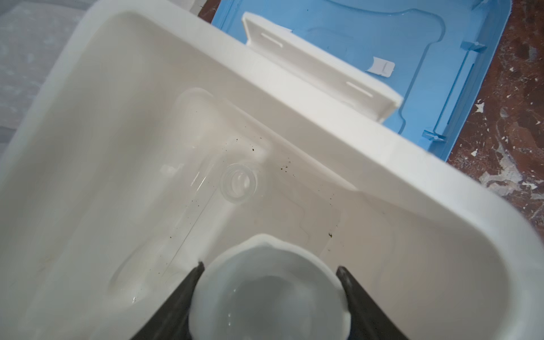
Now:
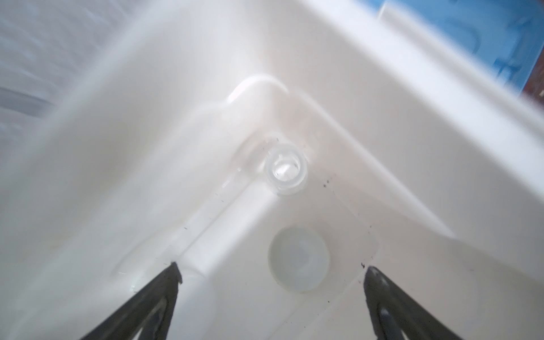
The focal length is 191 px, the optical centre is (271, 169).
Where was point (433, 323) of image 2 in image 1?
on the gripper
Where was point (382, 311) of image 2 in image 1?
on the gripper
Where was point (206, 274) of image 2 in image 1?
hidden
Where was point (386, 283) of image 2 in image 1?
on the gripper
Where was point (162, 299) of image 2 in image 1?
on the gripper
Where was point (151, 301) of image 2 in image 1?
on the gripper
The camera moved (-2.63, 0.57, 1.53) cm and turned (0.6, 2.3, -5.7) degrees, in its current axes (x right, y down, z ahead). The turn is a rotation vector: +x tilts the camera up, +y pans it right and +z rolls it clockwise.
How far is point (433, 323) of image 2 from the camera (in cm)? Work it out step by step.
Same point in image 1: it moves with the camera, so can't triangulate
Depth by eye ~ 6.0 cm
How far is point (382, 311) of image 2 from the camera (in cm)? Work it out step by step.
Same point in image 1: it moves with the camera, so can't triangulate
Depth by eye ~ 7.9 cm
